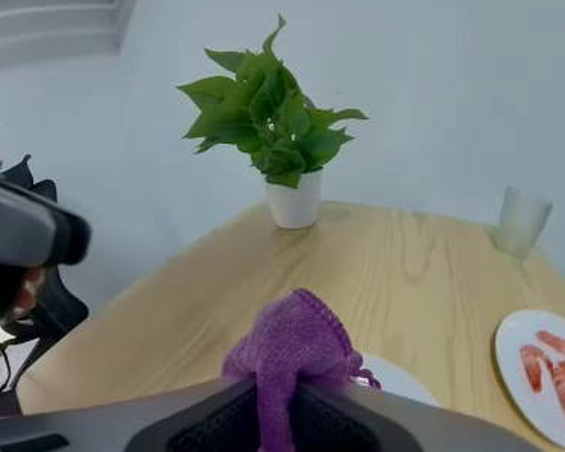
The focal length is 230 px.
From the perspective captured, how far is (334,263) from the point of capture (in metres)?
0.294

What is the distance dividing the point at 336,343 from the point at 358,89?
2.536 feet

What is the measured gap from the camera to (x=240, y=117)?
0.921ft

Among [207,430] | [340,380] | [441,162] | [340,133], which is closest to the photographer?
[207,430]

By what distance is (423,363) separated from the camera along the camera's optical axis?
0.483ft

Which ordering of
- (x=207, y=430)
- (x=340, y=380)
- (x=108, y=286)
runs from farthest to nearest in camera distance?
(x=108, y=286)
(x=340, y=380)
(x=207, y=430)

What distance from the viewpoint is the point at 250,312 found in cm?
22.6

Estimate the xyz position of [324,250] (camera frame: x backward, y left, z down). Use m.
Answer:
(-0.328, -0.061, 0.034)

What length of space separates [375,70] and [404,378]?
77.9 centimetres

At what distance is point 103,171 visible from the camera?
3.856ft

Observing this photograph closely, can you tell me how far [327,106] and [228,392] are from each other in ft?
2.686

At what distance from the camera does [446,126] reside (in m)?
0.569

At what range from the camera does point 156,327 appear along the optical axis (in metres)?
0.213

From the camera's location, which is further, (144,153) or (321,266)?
(144,153)

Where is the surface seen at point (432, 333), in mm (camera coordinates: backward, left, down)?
(-173, -141, 95)

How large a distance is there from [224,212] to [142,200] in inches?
25.85

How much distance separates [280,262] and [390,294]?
148mm

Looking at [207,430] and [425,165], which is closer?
[207,430]

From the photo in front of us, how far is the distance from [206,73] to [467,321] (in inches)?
45.69

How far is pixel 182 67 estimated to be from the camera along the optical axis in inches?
37.21

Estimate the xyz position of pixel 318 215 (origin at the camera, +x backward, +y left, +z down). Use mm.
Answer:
(-449, -70, -22)

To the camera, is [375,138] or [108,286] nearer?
[375,138]

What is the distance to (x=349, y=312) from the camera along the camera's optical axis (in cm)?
21.2
